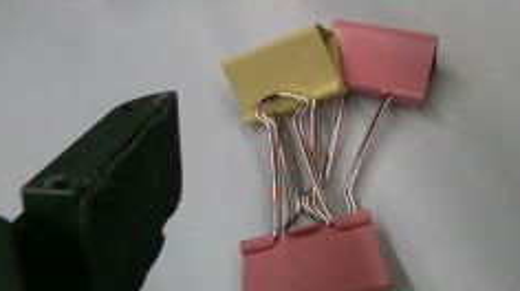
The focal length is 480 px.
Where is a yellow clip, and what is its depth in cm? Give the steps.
Position in the image: (291, 65)
Endpoints: (236, 95), (338, 55)
Apparent size = sqrt((338 - 236)**2 + (95 - 55)**2) = 110 px
Physical size ~ 4.2 cm
Distance = focal length * physical size / apparent size = 480 * 4.2 / 110 = 18.3 cm
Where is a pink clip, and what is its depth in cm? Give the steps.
Position in the image: (316, 274)
Endpoints: (242, 286), (380, 255)
Apparent size = sqrt((380 - 242)**2 + (286 - 255)**2) = 141 px
Physical size ~ 4.1 cm
Distance = focal length * physical size / apparent size = 480 * 4.1 / 141 = 14.0 cm
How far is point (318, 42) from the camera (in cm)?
17.3
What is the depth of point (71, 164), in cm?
6.9
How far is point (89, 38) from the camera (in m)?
0.240
